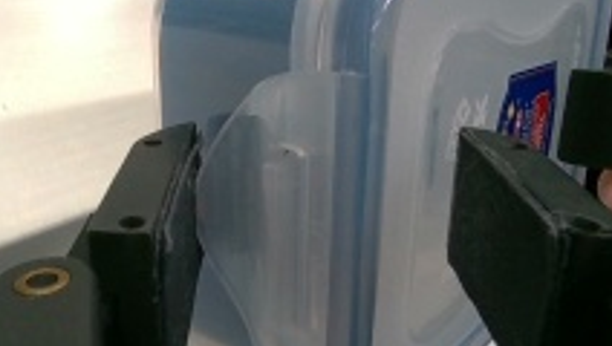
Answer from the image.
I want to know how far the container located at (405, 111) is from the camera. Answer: About 10.1 centimeters.
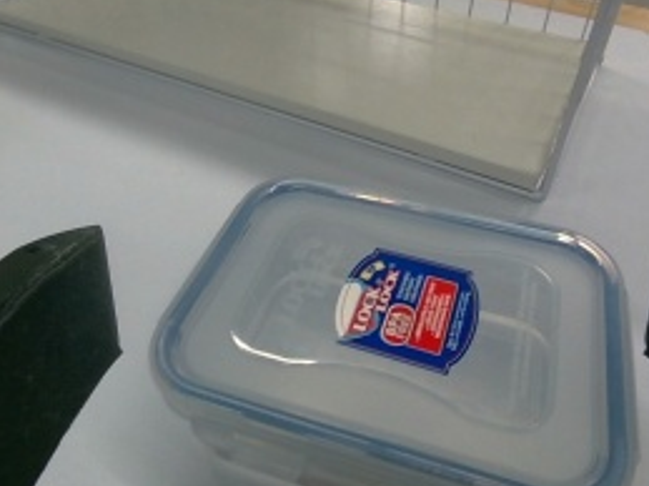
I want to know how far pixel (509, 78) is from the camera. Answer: About 30.5 centimeters.
